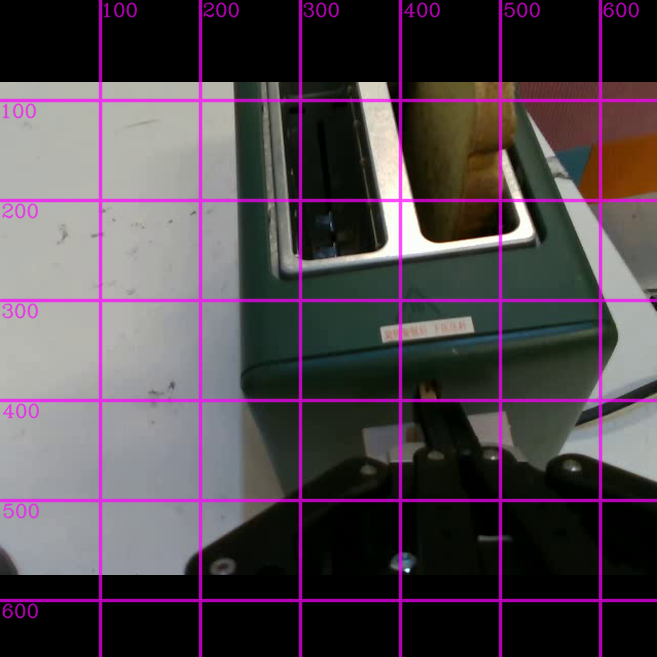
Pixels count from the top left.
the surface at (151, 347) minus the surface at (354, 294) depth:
0.200 m
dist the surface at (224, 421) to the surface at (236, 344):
0.055 m
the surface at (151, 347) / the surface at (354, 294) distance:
0.239 m
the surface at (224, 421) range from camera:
0.383 m
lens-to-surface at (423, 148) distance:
0.295 m
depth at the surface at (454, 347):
0.203 m
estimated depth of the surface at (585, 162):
1.076 m
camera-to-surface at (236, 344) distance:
0.413 m
